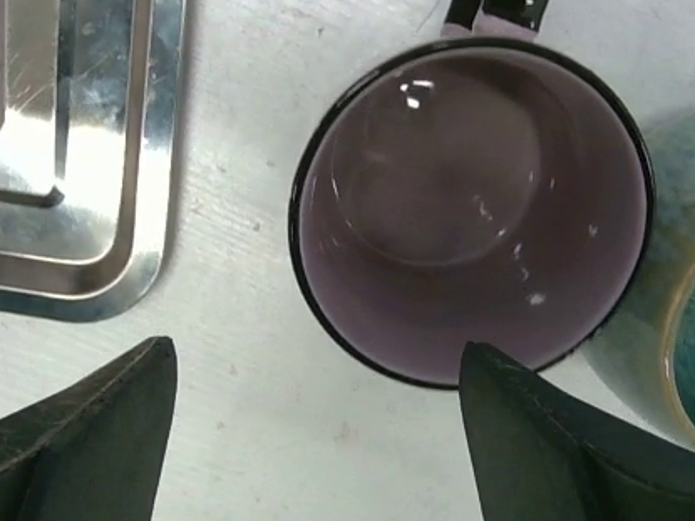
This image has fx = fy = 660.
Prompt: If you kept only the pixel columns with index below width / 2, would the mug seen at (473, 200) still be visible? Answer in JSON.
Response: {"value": "no"}

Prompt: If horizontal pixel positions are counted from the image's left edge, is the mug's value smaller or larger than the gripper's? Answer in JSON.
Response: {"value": "larger"}

